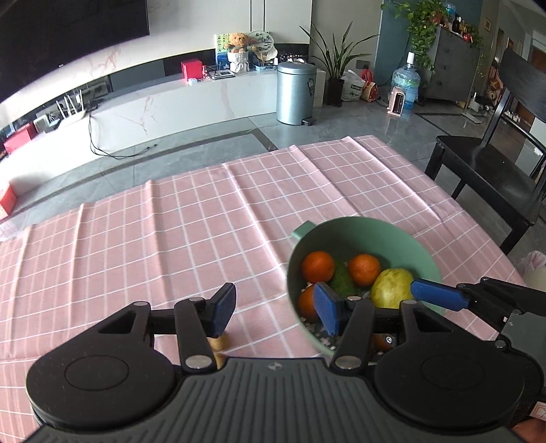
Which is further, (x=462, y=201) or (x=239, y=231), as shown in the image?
(x=462, y=201)

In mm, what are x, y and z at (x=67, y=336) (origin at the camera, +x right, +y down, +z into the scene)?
(-312, 165, 263)

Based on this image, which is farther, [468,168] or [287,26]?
[287,26]

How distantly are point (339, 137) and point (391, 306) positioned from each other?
4.655 ft

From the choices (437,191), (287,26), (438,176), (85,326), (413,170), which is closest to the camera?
(85,326)

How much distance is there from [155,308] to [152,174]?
3.541 ft

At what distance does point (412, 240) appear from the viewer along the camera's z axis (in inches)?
12.05

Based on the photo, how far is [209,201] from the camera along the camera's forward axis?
18.32 inches

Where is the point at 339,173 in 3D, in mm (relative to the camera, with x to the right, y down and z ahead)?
(141, -117, 531)

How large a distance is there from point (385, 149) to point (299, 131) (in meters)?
1.007

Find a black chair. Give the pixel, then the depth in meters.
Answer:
(485,164), 0.588 meters

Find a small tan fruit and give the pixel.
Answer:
(218, 342)

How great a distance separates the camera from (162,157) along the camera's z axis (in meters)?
1.314

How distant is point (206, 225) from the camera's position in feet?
1.392

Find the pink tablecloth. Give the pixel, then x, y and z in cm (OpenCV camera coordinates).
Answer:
(171, 239), at (-17.1, 1.8, 40.2)

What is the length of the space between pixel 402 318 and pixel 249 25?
194.6 cm

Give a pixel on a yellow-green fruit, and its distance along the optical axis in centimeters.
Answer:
[392,288], 28.1 centimeters

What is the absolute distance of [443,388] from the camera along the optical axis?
0.042m

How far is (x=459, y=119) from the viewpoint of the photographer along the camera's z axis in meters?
2.144

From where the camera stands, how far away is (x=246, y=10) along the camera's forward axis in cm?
126.4

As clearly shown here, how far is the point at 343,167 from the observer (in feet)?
1.804
